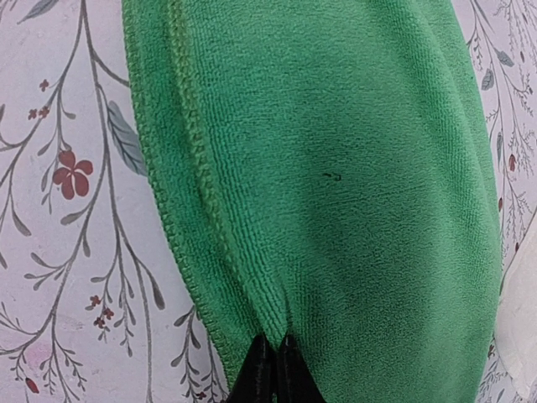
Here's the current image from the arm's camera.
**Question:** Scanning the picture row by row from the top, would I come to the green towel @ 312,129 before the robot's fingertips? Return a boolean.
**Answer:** true

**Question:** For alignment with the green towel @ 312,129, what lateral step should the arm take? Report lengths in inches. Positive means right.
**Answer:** 0.5

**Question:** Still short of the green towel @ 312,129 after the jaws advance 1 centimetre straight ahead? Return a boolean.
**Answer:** true

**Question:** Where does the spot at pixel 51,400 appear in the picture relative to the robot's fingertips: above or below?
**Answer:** below

